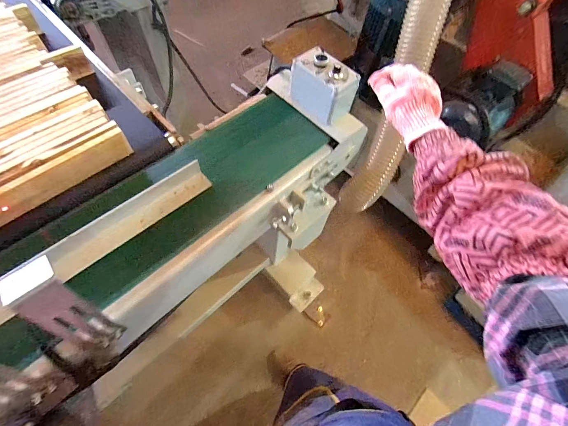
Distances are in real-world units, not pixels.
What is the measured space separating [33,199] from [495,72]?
1381 mm

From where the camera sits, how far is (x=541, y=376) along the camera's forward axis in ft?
0.63

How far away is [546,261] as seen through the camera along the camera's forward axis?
0.26 metres

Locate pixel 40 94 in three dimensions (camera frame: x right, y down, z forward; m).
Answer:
(-0.456, -0.222, 0.532)

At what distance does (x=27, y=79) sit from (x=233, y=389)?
1.17m

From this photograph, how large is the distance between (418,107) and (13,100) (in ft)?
2.30

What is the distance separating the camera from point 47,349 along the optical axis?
36.9cm

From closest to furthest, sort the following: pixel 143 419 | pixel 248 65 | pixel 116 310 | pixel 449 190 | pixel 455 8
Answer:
pixel 449 190 → pixel 116 310 → pixel 143 419 → pixel 455 8 → pixel 248 65

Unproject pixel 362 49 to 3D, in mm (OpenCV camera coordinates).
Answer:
(325, -678, 1175)

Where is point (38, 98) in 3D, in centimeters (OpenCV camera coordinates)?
(-45.7, -21.4, 52.8)

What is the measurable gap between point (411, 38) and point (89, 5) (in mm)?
984

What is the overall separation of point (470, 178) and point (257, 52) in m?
2.22

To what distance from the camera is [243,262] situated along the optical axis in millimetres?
1146

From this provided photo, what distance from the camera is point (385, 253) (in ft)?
4.77

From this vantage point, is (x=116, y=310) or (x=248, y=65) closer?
(x=116, y=310)

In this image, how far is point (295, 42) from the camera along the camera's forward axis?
144.4cm

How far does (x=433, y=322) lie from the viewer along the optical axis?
4.122 ft

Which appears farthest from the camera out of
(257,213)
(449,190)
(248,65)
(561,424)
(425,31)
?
(248,65)

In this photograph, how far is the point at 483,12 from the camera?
98.8 centimetres

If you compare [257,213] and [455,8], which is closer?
[257,213]

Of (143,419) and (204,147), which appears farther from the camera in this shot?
(143,419)

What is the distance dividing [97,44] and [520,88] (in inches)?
73.31

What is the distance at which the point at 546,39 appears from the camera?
0.97m
